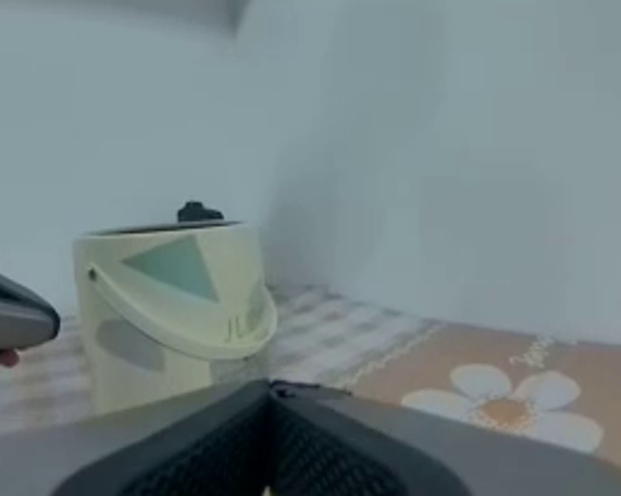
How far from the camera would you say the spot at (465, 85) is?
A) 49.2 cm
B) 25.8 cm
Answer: A
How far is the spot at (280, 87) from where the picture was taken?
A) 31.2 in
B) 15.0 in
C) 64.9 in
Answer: A
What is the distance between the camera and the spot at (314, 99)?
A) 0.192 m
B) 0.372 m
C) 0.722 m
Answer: C
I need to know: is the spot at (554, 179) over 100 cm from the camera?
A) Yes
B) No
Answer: B
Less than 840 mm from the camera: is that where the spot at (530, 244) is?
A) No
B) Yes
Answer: B
